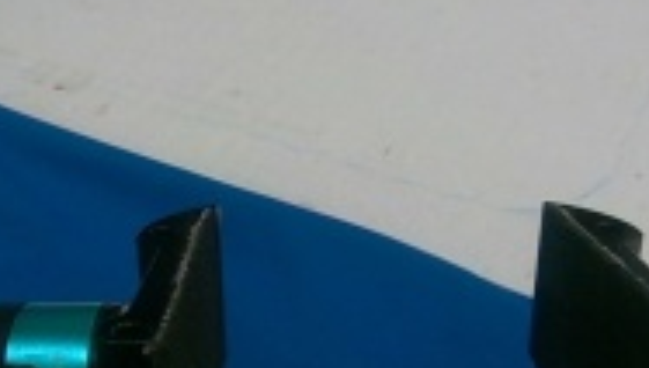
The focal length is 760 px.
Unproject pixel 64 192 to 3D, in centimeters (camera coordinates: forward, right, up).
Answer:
(27.6, -9.6, -0.3)

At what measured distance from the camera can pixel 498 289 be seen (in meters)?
0.22

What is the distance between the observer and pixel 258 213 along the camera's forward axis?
0.25 metres

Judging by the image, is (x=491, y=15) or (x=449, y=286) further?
(x=491, y=15)

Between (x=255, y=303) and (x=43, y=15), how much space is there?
0.24 metres

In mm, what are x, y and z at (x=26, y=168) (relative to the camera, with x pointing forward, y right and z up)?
(287, -114, 6)

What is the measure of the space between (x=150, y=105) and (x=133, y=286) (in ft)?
0.35

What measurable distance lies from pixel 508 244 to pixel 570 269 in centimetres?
14.2

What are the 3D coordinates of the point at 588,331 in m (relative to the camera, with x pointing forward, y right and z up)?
(0.095, 0.033, -0.019)

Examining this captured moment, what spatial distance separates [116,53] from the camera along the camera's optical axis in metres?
0.36

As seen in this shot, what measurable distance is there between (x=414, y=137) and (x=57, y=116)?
15.1 cm

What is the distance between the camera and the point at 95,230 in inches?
10.18

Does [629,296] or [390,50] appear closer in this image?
[629,296]

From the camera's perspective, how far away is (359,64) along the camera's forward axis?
32.8 cm

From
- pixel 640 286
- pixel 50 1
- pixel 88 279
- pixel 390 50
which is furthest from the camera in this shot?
pixel 50 1

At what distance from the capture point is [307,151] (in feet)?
0.94

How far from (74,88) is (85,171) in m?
0.07

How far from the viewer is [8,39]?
37.9 centimetres

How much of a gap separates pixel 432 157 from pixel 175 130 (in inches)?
4.05

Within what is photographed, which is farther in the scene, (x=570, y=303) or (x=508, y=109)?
(x=508, y=109)

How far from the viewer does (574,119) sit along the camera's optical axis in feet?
0.94

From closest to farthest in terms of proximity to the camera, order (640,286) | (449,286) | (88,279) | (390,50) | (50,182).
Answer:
(640,286) < (449,286) < (88,279) < (50,182) < (390,50)

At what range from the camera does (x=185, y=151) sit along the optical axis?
293mm
